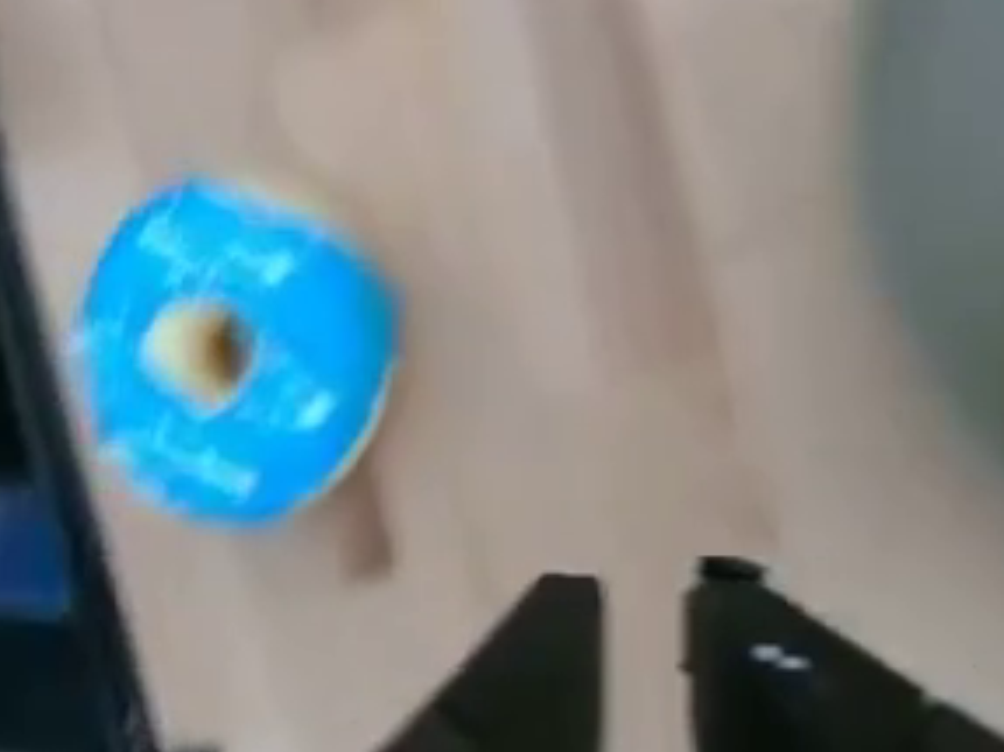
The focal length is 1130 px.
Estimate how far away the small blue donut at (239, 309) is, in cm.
27.0
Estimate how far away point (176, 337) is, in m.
0.266
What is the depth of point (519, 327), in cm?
26.4
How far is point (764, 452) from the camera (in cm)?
24.6
